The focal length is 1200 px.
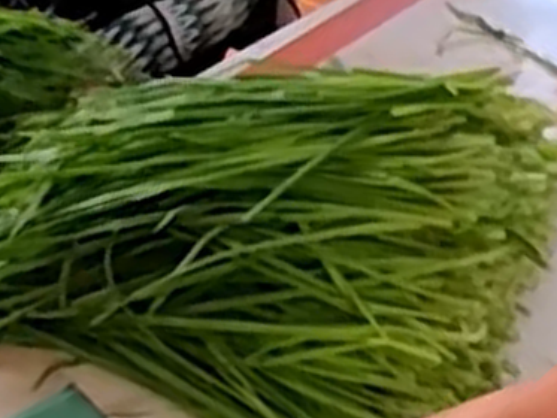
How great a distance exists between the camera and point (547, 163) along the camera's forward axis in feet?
2.075

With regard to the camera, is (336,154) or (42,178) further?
(42,178)

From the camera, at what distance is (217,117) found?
0.601 meters

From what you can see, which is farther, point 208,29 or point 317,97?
point 208,29

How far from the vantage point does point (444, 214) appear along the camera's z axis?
0.549 m

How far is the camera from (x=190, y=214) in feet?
1.887

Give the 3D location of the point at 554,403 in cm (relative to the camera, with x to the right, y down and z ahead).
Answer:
(5.6, 4.0, 24.7)

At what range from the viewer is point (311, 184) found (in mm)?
560

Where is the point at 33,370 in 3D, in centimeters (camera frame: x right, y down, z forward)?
(-12.5, 8.2, 59.9)

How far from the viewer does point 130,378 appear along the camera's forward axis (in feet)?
1.952

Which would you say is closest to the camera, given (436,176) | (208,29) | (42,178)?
(436,176)

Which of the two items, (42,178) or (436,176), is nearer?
(436,176)

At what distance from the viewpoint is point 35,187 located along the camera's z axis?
63.3 cm

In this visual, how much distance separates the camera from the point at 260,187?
572 mm

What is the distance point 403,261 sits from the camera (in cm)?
54.8

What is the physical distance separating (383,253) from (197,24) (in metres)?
0.588

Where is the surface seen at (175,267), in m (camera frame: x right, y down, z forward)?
(-0.049, 0.028, 0.569)

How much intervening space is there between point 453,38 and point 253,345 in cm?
36.4

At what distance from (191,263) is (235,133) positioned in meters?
0.070

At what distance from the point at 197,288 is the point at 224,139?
7.7 centimetres

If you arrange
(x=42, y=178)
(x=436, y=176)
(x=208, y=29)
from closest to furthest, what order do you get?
1. (x=436, y=176)
2. (x=42, y=178)
3. (x=208, y=29)

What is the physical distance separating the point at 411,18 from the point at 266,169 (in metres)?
0.324

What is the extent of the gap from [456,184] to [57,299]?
0.201m
